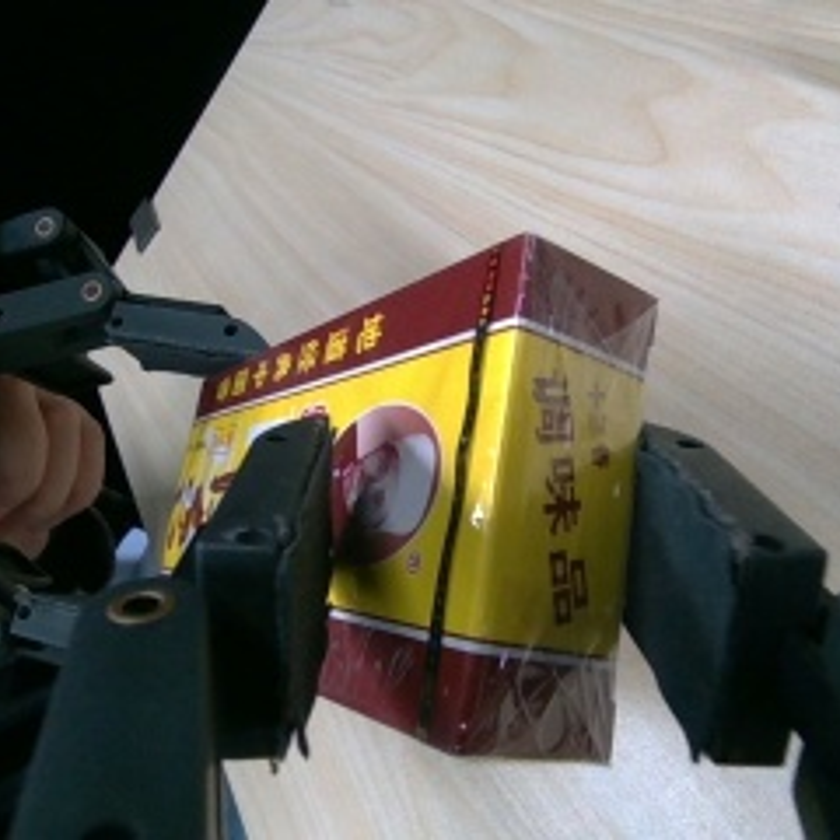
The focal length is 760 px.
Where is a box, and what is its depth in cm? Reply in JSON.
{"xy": [533, 509], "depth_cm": 8.1}
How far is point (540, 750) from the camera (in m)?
0.079
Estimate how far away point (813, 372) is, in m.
0.161
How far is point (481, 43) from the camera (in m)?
0.287
